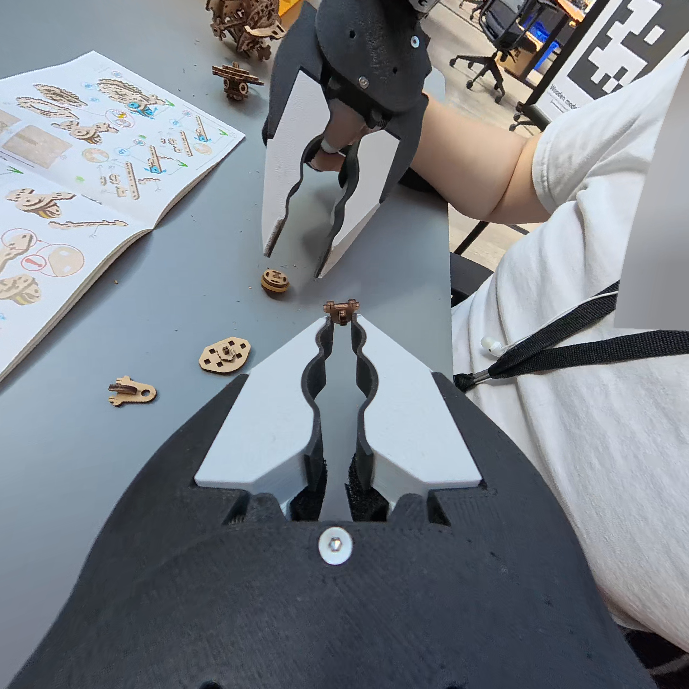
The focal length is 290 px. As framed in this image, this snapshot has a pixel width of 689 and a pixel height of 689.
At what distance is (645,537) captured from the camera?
6.03 inches

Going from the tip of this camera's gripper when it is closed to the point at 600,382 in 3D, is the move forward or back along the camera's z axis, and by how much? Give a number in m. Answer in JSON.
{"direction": "forward", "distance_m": 0.032}

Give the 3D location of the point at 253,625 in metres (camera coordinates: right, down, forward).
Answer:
(-0.013, 0.041, 0.042)

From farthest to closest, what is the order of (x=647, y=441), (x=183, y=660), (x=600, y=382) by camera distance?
(x=600, y=382) > (x=647, y=441) > (x=183, y=660)

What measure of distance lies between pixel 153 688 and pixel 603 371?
244 mm

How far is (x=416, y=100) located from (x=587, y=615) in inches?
9.47

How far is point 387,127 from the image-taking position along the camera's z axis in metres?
0.185

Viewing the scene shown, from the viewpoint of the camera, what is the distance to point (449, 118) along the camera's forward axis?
0.307 m

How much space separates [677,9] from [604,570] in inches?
34.99

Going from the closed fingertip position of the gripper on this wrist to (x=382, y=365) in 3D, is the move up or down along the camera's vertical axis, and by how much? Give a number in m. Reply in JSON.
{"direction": "down", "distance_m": 0.021}

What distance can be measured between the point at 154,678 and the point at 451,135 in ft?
1.344

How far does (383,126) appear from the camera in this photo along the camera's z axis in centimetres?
19.1

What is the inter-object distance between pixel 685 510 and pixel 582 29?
944 millimetres

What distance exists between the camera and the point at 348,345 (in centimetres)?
22.7

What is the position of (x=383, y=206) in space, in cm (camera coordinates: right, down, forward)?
(4.4, -15.5, 32.5)

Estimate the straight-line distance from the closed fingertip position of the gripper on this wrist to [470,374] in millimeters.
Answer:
156

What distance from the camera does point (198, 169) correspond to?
0.240 m

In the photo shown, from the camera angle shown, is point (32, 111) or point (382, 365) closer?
point (382, 365)

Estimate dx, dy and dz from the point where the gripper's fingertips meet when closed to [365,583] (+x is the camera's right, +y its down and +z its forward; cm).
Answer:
(0.4, 5.2, -10.7)

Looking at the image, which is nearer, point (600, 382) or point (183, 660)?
point (183, 660)

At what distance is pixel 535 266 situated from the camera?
0.243 meters

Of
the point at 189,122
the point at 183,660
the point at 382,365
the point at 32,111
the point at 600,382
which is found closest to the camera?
the point at 183,660

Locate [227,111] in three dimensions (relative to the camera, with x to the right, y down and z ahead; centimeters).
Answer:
(-11.9, -23.7, 29.3)

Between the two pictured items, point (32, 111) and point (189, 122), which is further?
point (189, 122)

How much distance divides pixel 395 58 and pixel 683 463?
0.273m

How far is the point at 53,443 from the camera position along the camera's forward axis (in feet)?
0.459

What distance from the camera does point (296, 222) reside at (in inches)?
10.38
